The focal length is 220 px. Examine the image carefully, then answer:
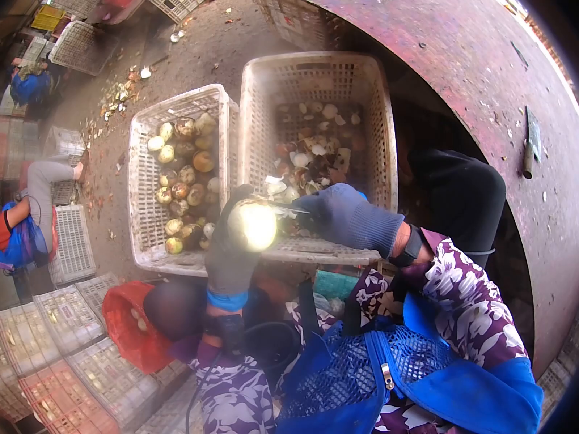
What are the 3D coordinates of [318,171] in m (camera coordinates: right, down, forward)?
(0.092, -0.144, 0.693)

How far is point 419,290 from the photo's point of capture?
27.1cm

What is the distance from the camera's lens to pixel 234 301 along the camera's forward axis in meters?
0.307

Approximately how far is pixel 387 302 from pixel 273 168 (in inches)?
20.82

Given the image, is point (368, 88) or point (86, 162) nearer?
point (368, 88)

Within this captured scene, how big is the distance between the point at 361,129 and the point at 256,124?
371mm

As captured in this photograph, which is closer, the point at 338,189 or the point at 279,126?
the point at 338,189

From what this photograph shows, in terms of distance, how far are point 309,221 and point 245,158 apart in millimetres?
279

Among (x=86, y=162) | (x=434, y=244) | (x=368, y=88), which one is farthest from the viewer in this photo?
(x=86, y=162)

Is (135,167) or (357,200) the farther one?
(135,167)

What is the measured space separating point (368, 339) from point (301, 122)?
2.261 ft

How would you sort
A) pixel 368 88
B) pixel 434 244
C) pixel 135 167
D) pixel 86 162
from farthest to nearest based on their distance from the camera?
1. pixel 86 162
2. pixel 368 88
3. pixel 135 167
4. pixel 434 244

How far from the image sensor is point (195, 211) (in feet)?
2.490

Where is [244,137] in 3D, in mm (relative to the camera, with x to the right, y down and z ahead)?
(-104, -191, 503)

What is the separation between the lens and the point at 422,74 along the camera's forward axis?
12.97 inches

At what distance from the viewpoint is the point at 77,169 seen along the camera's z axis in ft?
2.995

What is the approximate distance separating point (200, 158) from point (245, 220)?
0.527 m

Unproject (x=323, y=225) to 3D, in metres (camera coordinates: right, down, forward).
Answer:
(0.044, 0.010, 0.286)

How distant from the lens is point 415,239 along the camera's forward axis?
25.8 centimetres

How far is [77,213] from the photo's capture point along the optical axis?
958 mm

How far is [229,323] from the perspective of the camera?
264 millimetres

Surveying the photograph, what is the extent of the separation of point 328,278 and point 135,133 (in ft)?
2.356

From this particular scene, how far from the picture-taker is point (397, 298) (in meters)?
0.348
